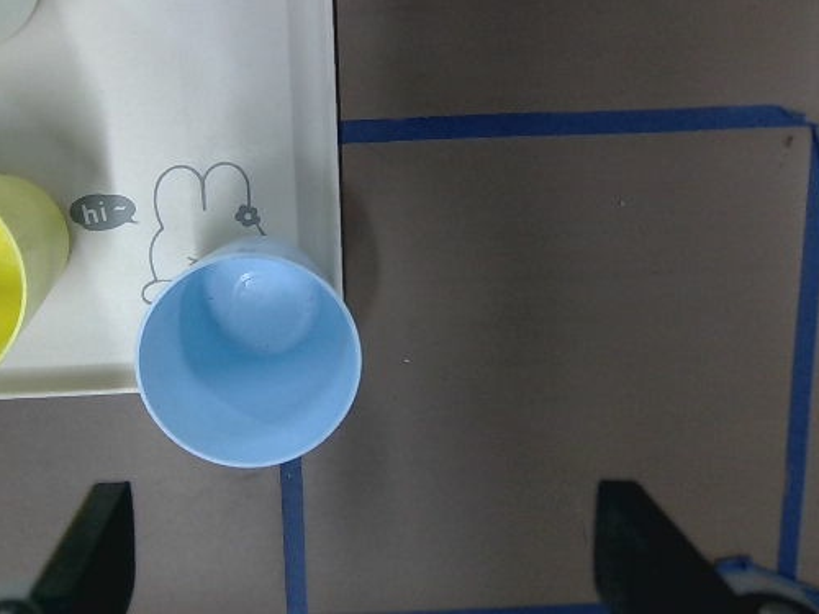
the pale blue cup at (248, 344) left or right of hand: Left.
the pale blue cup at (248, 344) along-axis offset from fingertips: 7 in.
